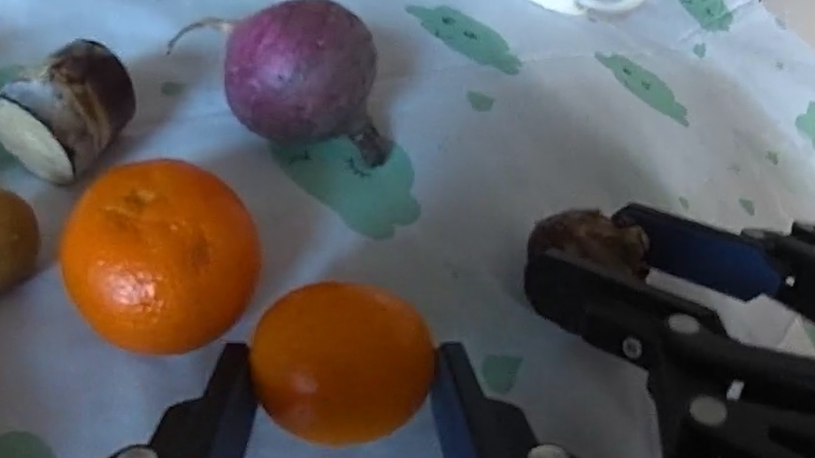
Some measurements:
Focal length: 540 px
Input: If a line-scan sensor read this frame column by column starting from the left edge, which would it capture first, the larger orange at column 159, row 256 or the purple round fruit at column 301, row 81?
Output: the larger orange
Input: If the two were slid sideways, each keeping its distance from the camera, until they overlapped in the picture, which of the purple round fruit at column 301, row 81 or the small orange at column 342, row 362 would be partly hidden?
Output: the purple round fruit
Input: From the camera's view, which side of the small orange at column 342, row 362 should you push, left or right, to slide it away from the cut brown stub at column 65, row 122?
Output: left
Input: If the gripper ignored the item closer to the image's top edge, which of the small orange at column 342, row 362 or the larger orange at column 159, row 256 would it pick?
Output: the small orange
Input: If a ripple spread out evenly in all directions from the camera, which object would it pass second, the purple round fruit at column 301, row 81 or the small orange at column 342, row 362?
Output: the purple round fruit
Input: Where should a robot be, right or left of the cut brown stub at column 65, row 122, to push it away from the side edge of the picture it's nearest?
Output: left
